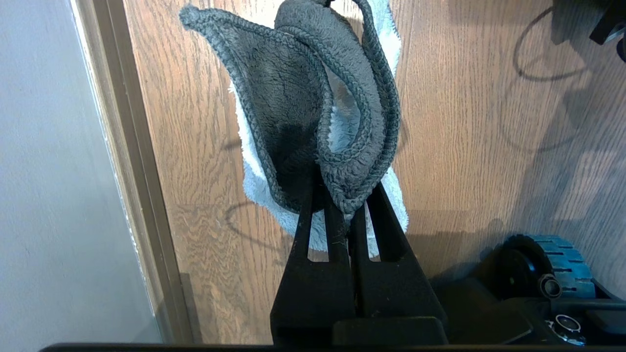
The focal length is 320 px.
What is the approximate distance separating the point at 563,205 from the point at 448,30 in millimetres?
344

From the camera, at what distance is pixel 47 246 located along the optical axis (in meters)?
0.334

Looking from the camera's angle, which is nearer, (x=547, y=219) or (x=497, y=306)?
(x=497, y=306)

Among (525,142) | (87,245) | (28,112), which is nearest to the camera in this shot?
(28,112)

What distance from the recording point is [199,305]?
630 mm

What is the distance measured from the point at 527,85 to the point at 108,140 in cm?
56.7

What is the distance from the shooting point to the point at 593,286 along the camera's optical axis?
418 millimetres

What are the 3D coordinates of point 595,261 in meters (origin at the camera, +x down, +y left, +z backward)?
(0.145, -0.495, -0.556)

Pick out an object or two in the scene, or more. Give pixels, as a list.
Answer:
- blue-grey cloth (293,97)

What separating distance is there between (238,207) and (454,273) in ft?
1.322

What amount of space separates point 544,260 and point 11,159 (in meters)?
0.632

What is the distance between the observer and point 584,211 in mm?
517

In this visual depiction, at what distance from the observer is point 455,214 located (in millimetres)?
528

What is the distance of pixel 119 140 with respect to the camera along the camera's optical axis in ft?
1.371

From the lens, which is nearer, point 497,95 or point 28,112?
point 28,112

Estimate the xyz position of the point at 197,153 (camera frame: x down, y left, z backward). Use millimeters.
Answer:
(-40, 181, -492)

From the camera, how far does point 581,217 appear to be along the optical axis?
1.712ft

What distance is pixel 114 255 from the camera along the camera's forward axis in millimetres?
438
